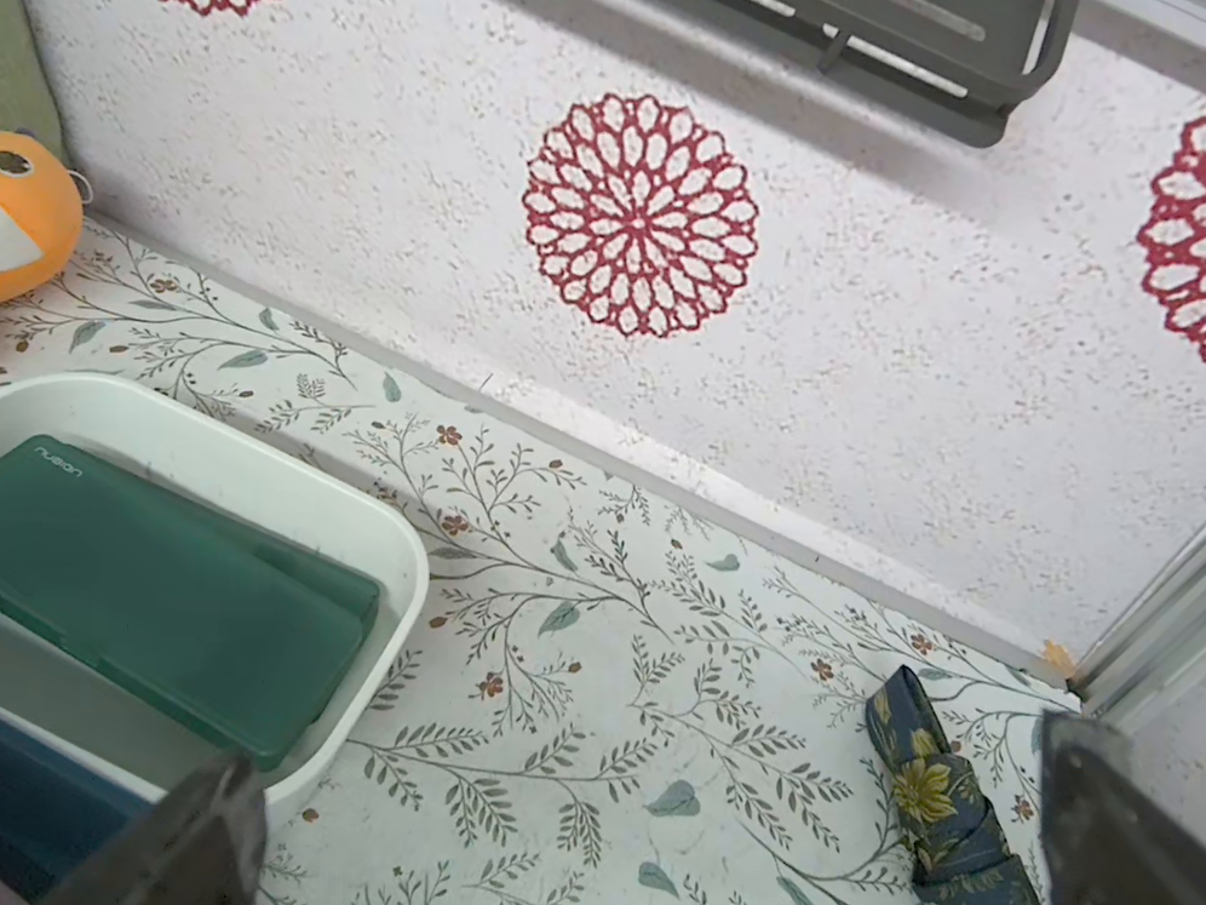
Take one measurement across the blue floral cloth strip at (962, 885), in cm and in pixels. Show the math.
Physical span ≈ 5.6 cm
Edges: (921, 903), (1020, 860)
Span in the image = √((1020 − 921)² + (903 − 860)²) = 108 px
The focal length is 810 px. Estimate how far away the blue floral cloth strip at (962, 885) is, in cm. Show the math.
Distance = focal length × physical span / span in the image = 810 × 5.6 / 108 = 42.0 cm
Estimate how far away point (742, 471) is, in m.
0.649
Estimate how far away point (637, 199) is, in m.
0.564
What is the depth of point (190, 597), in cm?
38.8
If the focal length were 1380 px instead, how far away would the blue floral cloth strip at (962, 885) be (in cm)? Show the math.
Distance = focal length × physical span / span in the image = 1380 × 5.6 / 108 = 71.6 cm
